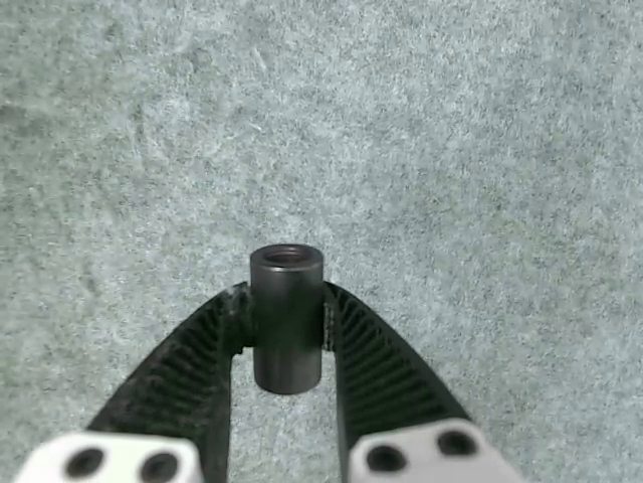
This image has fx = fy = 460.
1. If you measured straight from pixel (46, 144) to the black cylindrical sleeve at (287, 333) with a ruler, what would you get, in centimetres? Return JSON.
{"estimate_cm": 13.9}
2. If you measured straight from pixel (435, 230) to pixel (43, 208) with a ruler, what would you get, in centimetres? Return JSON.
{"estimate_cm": 17.6}
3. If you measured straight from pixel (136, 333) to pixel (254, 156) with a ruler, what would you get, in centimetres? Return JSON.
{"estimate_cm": 9.7}
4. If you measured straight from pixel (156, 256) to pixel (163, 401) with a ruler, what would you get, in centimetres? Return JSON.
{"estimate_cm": 12.6}
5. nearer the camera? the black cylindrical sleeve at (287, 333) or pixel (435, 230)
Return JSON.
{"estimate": "black cylindrical sleeve at (287, 333)"}
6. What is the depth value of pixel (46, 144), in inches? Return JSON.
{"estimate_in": 7.5}
